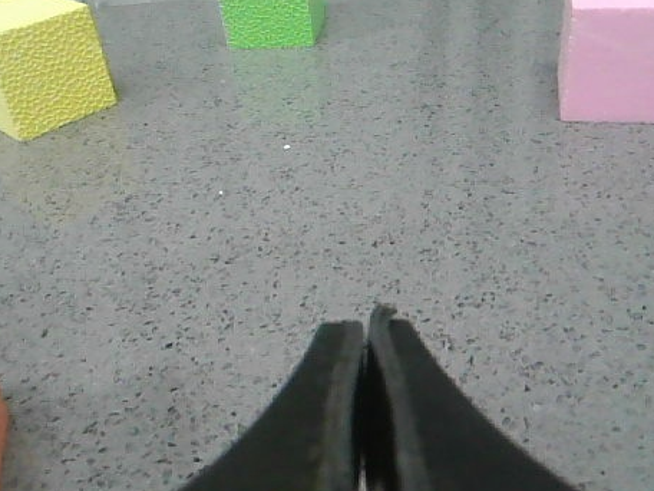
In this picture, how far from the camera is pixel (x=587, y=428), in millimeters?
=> 205 millimeters
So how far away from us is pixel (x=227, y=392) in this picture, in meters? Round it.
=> 0.23 meters
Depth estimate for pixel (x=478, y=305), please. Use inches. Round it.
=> 10 inches
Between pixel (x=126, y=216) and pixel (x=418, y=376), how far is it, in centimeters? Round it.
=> 25 centimeters
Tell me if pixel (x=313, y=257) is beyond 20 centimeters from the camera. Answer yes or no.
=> Yes
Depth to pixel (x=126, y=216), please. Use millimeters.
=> 324 millimeters
